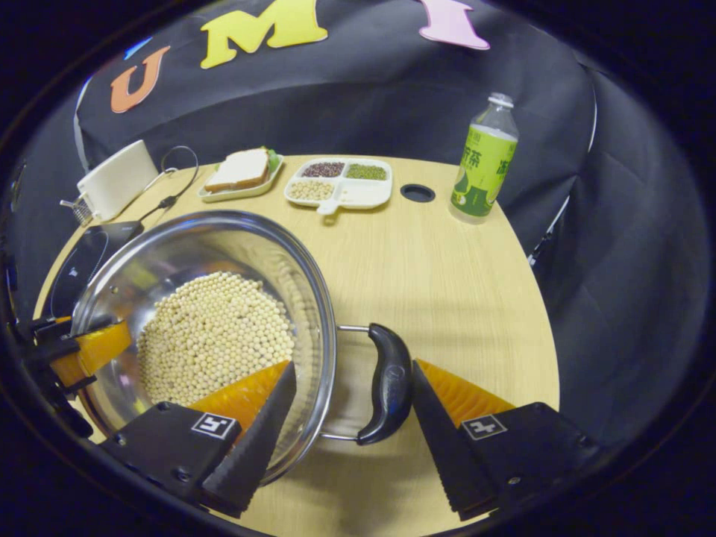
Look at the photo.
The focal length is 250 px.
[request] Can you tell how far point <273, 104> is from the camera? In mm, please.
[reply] 441mm
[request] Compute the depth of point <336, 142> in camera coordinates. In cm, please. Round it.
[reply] 54cm
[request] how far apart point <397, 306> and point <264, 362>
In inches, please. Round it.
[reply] 5in
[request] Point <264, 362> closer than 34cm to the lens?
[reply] yes
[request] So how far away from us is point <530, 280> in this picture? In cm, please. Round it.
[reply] 24cm
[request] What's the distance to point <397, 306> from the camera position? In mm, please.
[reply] 225mm
